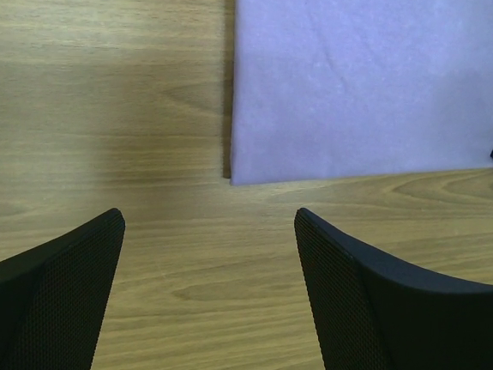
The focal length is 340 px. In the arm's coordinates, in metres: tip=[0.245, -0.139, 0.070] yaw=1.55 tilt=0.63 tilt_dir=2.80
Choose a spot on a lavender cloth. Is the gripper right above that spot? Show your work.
Lavender cloth: pixel (364, 61)
Where the gripper would land: (189, 173)
Offset right in the image: about 0.110 m
Offset up in the image: about 0.065 m
Image right, in the arm's axes = (cos(yaw), sin(yaw)) = (cos(1.55), sin(1.55)) = (0.021, 1.000)
Image up, in the arm's axes = (-sin(yaw), cos(yaw)) = (-1.000, 0.021)
Move = offset right * image right + offset up * image up = 0.110 * (0.021, 1.000) + 0.065 * (-1.000, 0.021) = (-0.063, 0.111) m
Target = tip + move = (0.245, -0.139) + (-0.063, 0.111) = (0.182, -0.028) m
Length of the move = sqrt((-0.063)^2 + 0.111^2) = 0.128 m
Lined up (within 0.02 m)? 0.128 >= 0.02, so no
